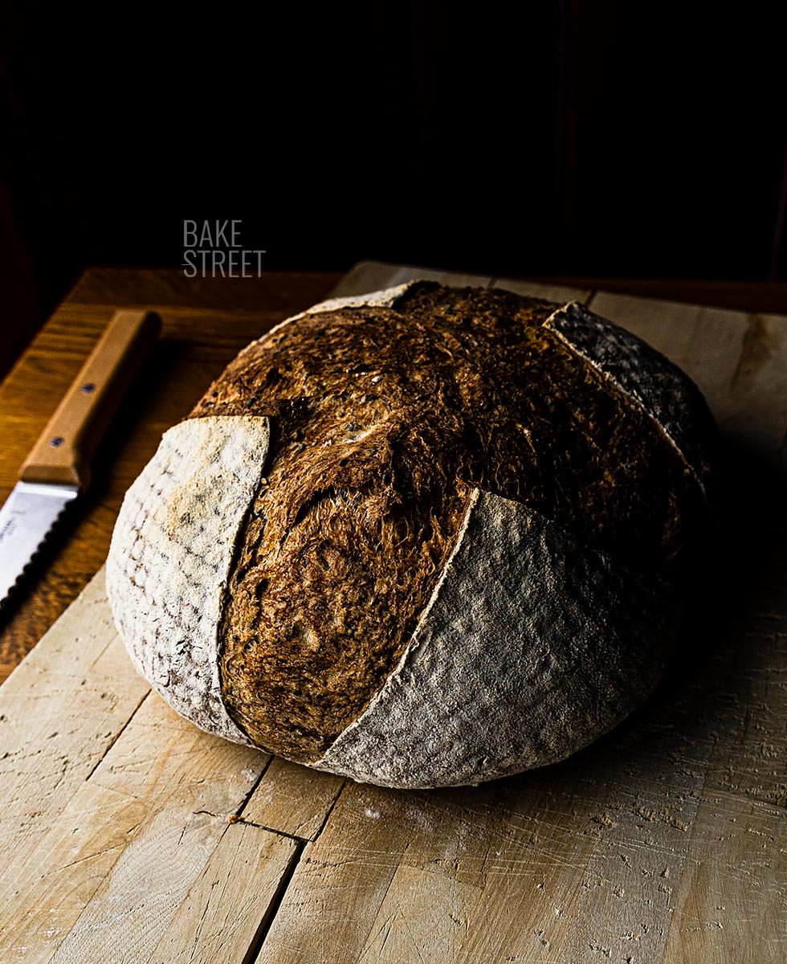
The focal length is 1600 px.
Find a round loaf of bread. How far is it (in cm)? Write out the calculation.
Position in the image: (420, 536)
Edge pixels: (116, 622), (709, 454)
Size in the image = √((709 − 116)² + (622 − 454)²) = 616 px
Real size ≈ 24.0 cm
Distance from the camera = focal length × real size ÷ size in the image = 1600 × 24.0 ÷ 616 = 62.3 cm
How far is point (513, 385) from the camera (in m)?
0.65
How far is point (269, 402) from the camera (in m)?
0.66
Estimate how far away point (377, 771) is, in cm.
62.1
